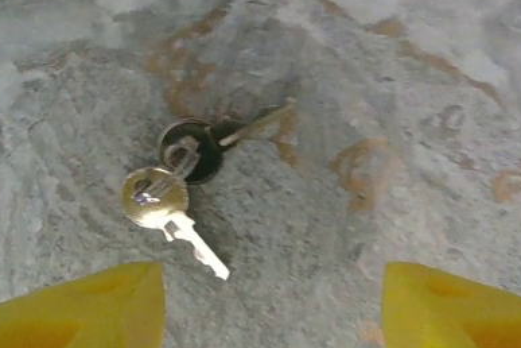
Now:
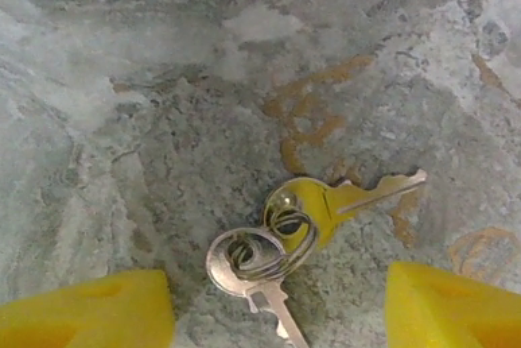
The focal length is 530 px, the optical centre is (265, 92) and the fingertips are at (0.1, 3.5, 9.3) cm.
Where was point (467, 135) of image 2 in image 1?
[326, 62]
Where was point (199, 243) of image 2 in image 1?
[114, 188]
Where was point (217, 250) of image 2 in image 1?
[128, 191]
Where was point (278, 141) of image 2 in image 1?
[162, 92]
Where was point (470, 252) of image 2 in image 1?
[352, 164]
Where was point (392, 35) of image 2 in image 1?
out of view
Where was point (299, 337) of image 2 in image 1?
[215, 258]
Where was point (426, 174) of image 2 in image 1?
[296, 101]
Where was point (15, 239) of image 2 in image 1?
out of view
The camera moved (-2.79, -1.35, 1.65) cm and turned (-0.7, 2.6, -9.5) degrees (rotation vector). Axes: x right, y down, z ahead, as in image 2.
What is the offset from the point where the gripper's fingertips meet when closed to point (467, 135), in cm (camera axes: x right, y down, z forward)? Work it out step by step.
Match in image 1: (326, 62)
Lens distortion: small
Without the rotation = (326, 62) rotated by (0.7, -2.6, 9.5) degrees = (307, 64)
Parallax in x = 307 - 467 = -160 px
Pixels from centre = 307 - 265 = 42 px
Depth = (focal length × move right - pixels from centre × move ahead) / parallax = (530 × (-2.79) - 42 × 1.65) / (-160) = (-1478.7 - 69.3) / (-160) = -1548 / (-160) = 9.7 cm
Right of the camera = (x - centre x) × depth / focal length = (467 - 265) × 9.7 / 530 = 3.7 cm
Down from the camera = (y - centre y) × depth / focal length = (135 - 92) × 9.7 / 530 = 0.8 cm
Offset = (right, down, depth) - fingertips = (3.7, 0.8, 9.7) - (0.1, 3.5, 9.3) = (3.6, -2.7, 0.4) cm
Between the fingers? no
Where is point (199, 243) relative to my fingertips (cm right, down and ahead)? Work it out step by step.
Match in image 1: (114, 188)
Lens distortion: small
Without the rotation = (114, 188) rotated by (0.7, -2.6, 9.5) degrees = (75, 154)
Parallax in x = 75 - 199 = -124 px
Pixels from centre = 75 - 265 = -190 px
Depth = (focal length × move right - pixels from centre × move ahead) / parallax = (530 × (-2.79) - (-190) × 1.65) / (-124) = (-1478.7 - (-313.5)) / (-124) = -1165.2 / (-124) = 9.4 cm
Right of the camera = (x - centre x) × depth / focal length = (199 - 265) × 9.4 / 530 = -1.2 cm
Down from the camera = (y - centre y) × depth / focal length = (243 - 92) × 9.4 / 530 = 2.7 cm
Offset = (right, down, depth) - fingertips = (-1.2, 2.7, 9.4) - (0.1, 3.5, 9.3) = (-1.3, -0.8, 0.1) cm
Between the fingers? yes
